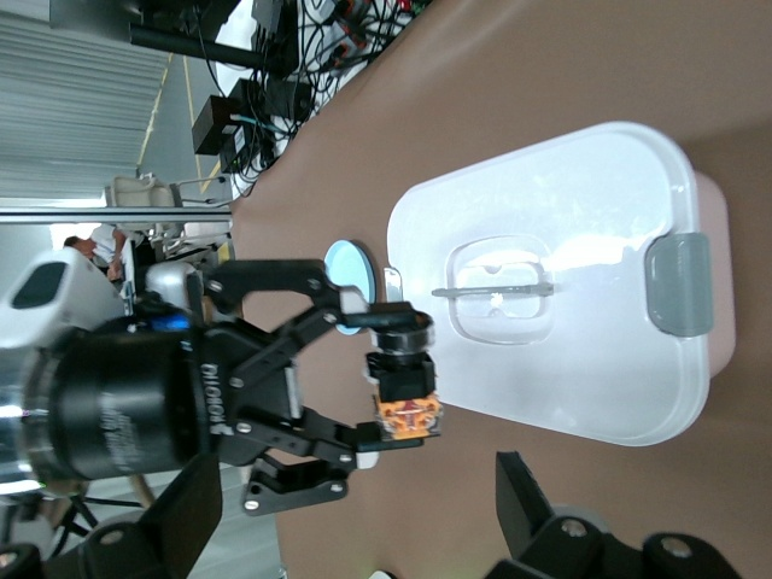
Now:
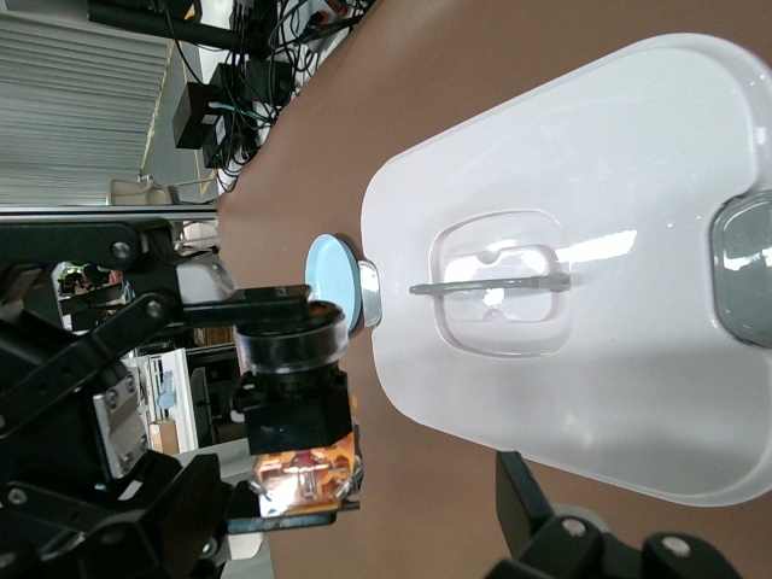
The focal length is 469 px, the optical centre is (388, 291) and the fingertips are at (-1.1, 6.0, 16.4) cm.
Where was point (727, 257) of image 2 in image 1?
[655, 276]
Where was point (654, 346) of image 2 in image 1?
[609, 336]
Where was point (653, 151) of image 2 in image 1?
[610, 201]
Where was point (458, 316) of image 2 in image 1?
[468, 314]
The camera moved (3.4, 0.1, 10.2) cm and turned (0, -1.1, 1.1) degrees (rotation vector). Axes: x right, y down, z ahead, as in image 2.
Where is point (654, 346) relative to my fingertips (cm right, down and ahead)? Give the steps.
Same point in image 1: (609, 336)
Lens distortion: small
With the camera's turn undone = (609, 336) rotated by (0, 1.1, -1.1) degrees = (621, 332)
Parallax in x = 621 - 654 = -33 px
Pixels from centre = 621 - 388 = 233 px
Depth = (focal length · move right - pixels from centre · move ahead) / parallax = (469 · 3.4 - 233 · 10.2) / (-33) = (1594.6 - 2376.6) / (-33) = -782 / (-33) = 23.7 cm
Right of the camera ≈ 13.6 cm
Down from the camera ≈ 2.9 cm
From the fingertips = (right, down, depth) - fingertips = (13.6, 2.9, 23.7) - (-1.1, 6.0, 16.4) = (14.7, -3.1, 7.3) cm
Between the fingers? no
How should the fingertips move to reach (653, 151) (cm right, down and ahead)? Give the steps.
Same point in image 1: (610, 201)
Lens distortion: small
With the camera's turn undone = (610, 201) rotated by (0, 1.1, -1.1) degrees = (619, 196)
Parallax in y = 196 - 151 = 45 px
Pixels from centre = 196 - 291 = -95 px
Depth = (focal length · move down - pixels from centre · move ahead) / parallax = (469 · 0.1 - (-95) · 10.2) / 45 = (46.9 - (-969)) / 45 = 1015.9 / 45 = 22.6 cm
Right of the camera ≈ 12.9 cm
Down from the camera ≈ -6.9 cm
From the fingertips = (right, down, depth) - fingertips = (12.9, -6.9, 22.6) - (-1.1, 6.0, 16.4) = (14.0, -12.9, 6.2) cm
Between the fingers? no
